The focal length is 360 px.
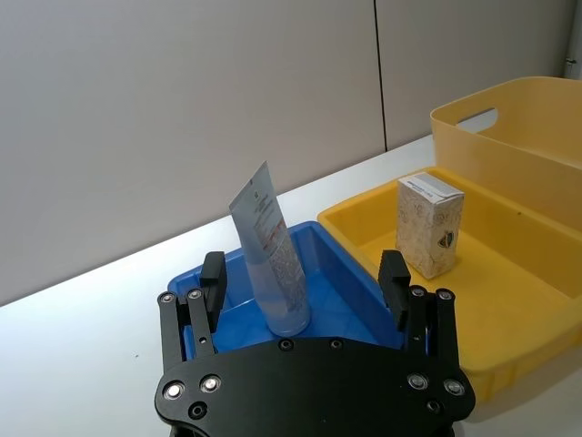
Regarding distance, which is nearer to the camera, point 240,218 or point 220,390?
point 220,390

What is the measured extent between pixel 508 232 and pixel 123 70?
19.52 inches

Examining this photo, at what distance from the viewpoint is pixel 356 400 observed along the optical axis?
10.5 centimetres

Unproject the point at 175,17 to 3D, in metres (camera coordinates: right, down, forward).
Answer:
(-0.145, -0.254, 0.447)

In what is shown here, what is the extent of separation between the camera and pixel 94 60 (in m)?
0.433

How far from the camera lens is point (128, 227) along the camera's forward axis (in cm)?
55.2

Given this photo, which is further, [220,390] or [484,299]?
[484,299]

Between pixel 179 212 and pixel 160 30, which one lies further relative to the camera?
pixel 179 212

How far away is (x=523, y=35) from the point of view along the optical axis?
701mm

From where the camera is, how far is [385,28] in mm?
580

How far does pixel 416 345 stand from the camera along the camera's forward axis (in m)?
0.134

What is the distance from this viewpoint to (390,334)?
1.030 feet

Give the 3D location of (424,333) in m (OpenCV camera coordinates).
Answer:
(0.053, 0.045, 0.139)

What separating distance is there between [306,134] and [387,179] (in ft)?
0.516

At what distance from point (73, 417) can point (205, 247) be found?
263 mm

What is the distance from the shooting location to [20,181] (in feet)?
1.509

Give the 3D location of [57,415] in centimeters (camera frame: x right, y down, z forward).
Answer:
(-23.2, 19.6, 35.4)

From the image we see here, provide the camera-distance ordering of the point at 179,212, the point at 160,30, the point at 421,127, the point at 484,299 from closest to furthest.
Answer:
the point at 484,299
the point at 160,30
the point at 179,212
the point at 421,127

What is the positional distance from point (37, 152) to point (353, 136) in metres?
0.487

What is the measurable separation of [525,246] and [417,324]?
0.297m

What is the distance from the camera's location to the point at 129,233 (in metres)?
0.556

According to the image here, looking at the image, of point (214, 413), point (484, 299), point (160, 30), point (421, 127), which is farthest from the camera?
point (421, 127)

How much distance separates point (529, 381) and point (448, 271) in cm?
13.5
